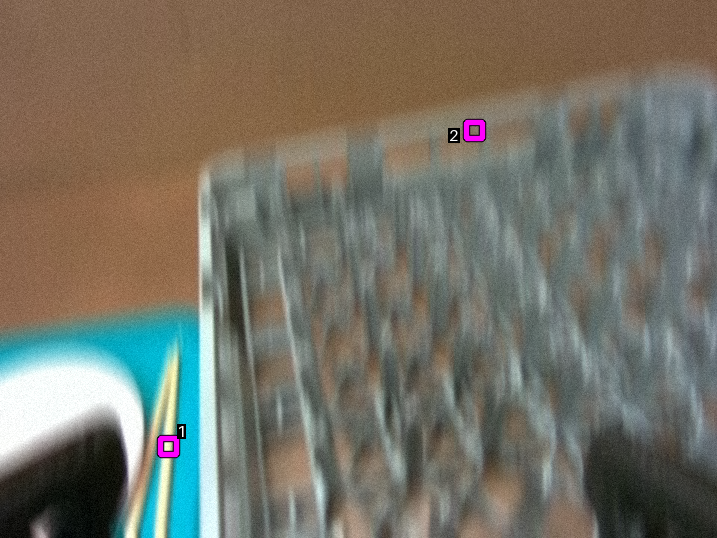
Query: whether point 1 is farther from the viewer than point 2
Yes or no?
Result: No.
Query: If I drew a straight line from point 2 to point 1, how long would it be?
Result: 38.8 centimeters.
